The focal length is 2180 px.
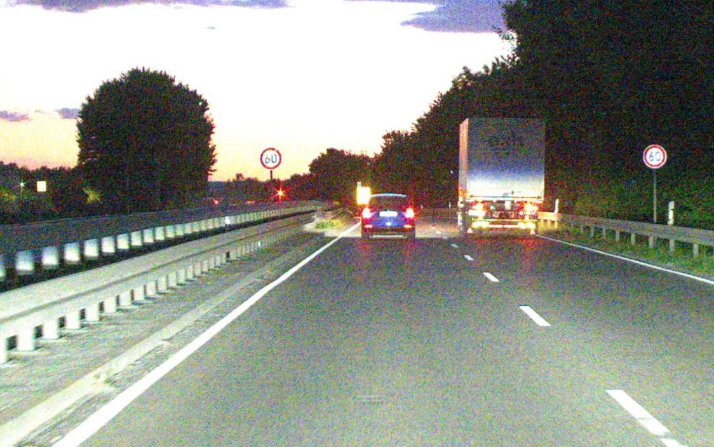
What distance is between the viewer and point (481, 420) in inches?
581

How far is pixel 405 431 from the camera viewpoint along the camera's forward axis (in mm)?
14018

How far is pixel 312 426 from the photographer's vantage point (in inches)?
567

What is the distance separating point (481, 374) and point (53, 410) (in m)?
5.22

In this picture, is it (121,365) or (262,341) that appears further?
(262,341)

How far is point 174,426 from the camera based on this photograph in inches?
562

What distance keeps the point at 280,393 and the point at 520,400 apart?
1.86 meters

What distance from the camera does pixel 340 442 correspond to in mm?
13442

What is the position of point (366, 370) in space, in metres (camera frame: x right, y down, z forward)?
(0.09, 1.26, 18.80)

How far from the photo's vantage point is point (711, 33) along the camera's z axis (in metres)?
45.3

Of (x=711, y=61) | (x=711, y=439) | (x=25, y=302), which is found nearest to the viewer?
(x=711, y=439)

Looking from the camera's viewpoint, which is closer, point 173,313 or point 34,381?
point 34,381

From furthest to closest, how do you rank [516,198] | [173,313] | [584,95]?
[584,95] > [516,198] > [173,313]

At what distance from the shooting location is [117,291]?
19.8 m

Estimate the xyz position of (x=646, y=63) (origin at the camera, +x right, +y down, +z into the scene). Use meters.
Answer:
(6.85, -3.75, 51.39)

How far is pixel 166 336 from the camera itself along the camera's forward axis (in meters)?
21.4

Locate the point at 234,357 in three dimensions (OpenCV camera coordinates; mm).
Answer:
(-1134, 1239, 20264)

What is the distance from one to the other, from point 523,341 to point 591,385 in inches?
202

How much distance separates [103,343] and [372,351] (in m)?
2.66

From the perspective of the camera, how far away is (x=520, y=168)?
2778 inches

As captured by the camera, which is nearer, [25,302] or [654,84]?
[25,302]

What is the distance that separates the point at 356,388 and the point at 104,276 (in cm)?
424

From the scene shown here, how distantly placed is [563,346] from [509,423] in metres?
7.30
